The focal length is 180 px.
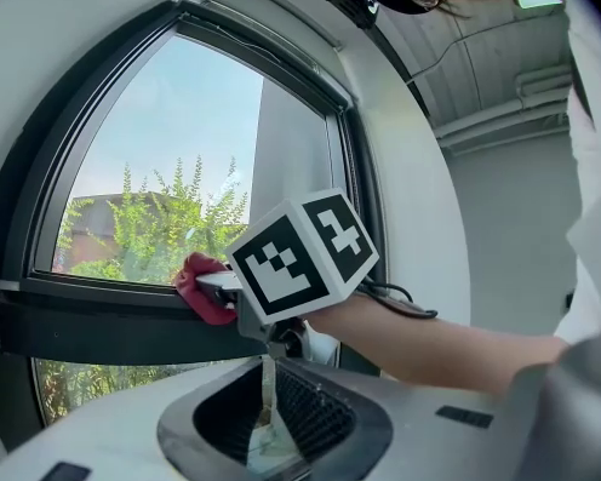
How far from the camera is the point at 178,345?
0.551 feet

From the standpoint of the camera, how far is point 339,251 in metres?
0.108

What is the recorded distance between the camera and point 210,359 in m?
0.192

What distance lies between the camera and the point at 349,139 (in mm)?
648

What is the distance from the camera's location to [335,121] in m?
0.704

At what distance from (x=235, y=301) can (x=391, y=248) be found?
1.656 feet

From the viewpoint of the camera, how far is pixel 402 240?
1.698 feet

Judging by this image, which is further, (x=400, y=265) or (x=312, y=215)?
(x=400, y=265)

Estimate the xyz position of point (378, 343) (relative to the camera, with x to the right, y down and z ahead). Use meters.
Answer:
(0.062, 0.076, 0.123)

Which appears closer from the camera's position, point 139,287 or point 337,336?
point 337,336

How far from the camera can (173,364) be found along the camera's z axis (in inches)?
6.25

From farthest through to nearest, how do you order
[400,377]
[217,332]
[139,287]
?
[217,332] > [139,287] > [400,377]

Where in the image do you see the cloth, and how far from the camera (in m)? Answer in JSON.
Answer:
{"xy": [194, 292], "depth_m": 0.187}

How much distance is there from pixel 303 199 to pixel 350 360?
56.3 centimetres

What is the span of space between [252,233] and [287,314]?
0.185 feet

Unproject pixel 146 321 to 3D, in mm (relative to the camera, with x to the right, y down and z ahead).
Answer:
(-175, 90, 148)

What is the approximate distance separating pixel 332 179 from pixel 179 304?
61.4 cm

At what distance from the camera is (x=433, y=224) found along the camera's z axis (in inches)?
18.22
